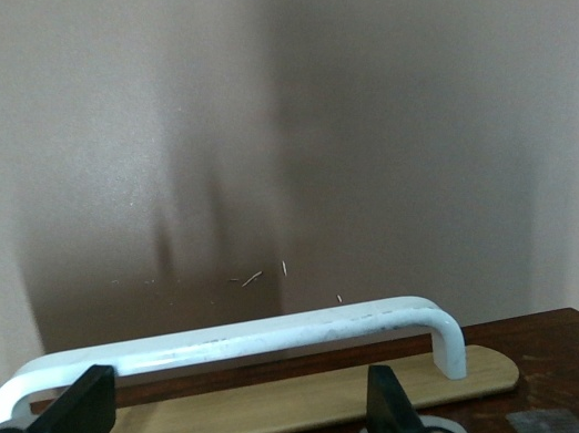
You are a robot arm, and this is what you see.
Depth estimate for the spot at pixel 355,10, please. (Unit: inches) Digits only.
10.6
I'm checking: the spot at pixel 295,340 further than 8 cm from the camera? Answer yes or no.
Yes
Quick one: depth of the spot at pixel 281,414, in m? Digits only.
0.155
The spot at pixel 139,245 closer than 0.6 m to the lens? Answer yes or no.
Yes
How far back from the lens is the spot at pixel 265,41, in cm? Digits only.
26.4
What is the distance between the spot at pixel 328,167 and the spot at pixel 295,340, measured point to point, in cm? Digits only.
15.8
